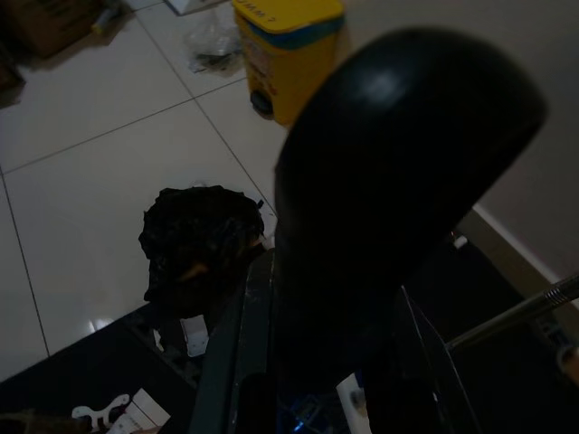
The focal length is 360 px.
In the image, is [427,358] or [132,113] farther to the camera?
[132,113]

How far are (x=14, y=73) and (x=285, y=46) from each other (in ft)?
2.69

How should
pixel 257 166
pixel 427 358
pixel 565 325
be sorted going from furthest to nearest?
pixel 257 166 → pixel 565 325 → pixel 427 358

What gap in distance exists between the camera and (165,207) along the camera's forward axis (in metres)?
0.74

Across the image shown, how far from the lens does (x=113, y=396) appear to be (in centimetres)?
64.0

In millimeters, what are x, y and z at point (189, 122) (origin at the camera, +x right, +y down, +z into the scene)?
(-271, -253, 978)

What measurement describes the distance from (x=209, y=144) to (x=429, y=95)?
0.93 meters

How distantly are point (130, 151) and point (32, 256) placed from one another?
330 mm

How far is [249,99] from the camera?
1027 mm

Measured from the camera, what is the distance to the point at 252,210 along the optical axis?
75.2 cm

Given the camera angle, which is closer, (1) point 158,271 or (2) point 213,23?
(1) point 158,271

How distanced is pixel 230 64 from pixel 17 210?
68.8 centimetres

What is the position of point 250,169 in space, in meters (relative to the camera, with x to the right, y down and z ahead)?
(-0.098, -0.116, 0.899)

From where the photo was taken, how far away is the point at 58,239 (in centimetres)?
80.9

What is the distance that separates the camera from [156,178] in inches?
34.81

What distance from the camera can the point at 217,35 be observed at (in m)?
1.04

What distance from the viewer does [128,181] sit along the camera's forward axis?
34.62 inches

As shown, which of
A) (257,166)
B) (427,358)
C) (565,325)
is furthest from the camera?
(257,166)

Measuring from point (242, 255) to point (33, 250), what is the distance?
0.48m

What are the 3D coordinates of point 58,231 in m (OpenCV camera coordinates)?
(-0.528, 0.034, 0.818)

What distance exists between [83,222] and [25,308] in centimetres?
20.9

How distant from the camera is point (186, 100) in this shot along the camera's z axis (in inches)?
40.19

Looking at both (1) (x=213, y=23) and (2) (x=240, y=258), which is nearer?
(2) (x=240, y=258)
